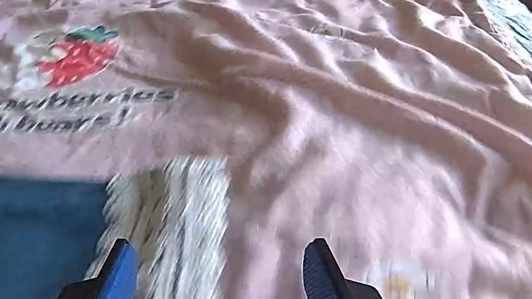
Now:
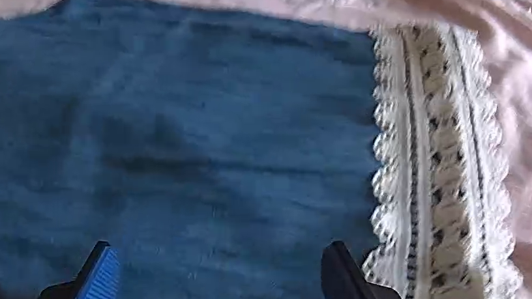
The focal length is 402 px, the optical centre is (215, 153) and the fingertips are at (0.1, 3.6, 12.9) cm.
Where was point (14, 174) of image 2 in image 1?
out of view
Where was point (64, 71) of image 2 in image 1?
out of view
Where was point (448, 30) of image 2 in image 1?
[183, 168]
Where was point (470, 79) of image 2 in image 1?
[192, 234]
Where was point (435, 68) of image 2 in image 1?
[155, 228]
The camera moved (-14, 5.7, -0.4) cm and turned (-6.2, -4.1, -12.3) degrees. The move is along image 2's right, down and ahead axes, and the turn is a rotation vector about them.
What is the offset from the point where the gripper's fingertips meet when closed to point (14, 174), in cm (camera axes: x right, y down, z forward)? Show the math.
Same point in image 1: out of view, so can't triangulate
Depth ≈ 17.9 cm
Right of the camera ≈ -9.9 cm
Down from the camera ≈ 1.0 cm
Offset = (right, down, depth) − fingertips = (-9.9, 1.0, 17.9) − (0.1, 3.6, 12.9) = (-10.0, -2.6, 5.0) cm
Between the fingers? no
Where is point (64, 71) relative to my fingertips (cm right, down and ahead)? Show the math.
Same point in image 1: out of view, so can't triangulate
Depth ≈ 22.2 cm
Right of the camera ≈ -8.9 cm
Down from the camera ≈ -4.8 cm
Offset = (right, down, depth) − fingertips = (-8.9, -4.8, 22.2) − (0.1, 3.6, 12.9) = (-9.0, -8.4, 9.3) cm
Between the fingers? no
